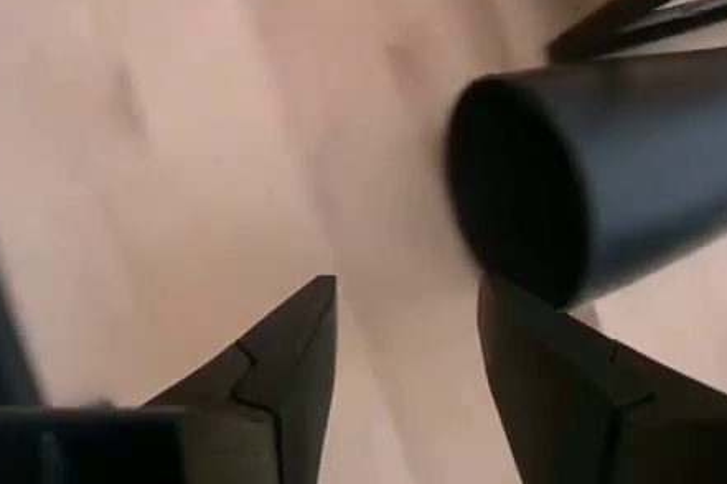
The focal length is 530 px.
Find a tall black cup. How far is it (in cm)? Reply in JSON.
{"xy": [620, 153], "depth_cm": 15.0}
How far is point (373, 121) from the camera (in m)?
0.201
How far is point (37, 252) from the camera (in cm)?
17.4
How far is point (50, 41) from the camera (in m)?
0.180
